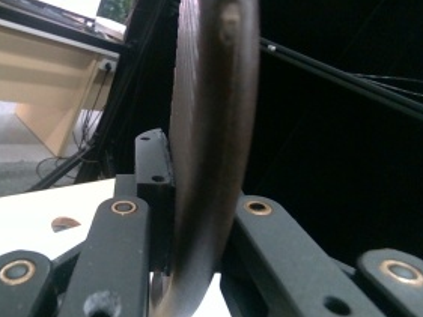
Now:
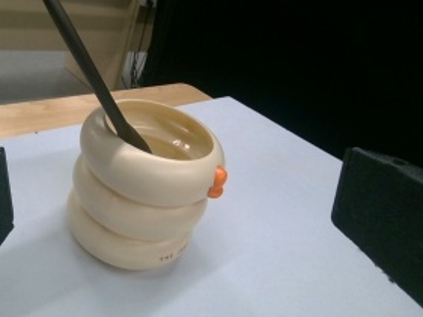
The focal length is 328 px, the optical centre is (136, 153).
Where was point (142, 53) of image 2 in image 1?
[96, 111]
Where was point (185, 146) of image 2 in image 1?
out of view
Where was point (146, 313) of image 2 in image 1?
out of view
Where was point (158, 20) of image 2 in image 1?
[116, 84]
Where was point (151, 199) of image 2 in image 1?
out of view
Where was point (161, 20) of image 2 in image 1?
[118, 88]
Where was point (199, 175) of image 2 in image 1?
out of view
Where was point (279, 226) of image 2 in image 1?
out of view
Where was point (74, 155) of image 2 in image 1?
hidden
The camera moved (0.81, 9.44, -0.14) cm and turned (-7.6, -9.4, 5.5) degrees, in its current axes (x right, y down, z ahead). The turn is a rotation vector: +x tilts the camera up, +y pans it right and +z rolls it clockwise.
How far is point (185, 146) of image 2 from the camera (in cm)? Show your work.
Same point in image 1: out of view, so can't triangulate
Depth by eye ≈ 25.6 cm
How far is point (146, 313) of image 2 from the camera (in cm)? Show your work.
Same point in image 1: out of view, so can't triangulate
Depth by eye ≈ 22.0 cm
